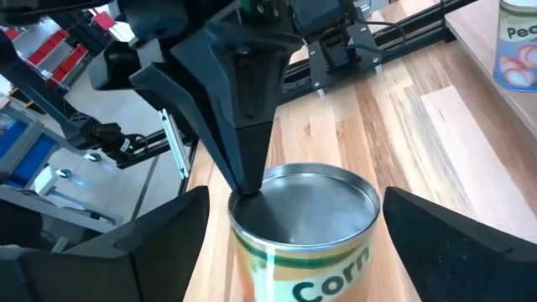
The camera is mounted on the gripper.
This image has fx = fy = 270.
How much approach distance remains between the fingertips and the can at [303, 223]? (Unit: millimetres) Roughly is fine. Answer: 6 mm
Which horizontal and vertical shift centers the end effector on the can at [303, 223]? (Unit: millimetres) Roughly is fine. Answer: Right 3 mm, then down 15 mm
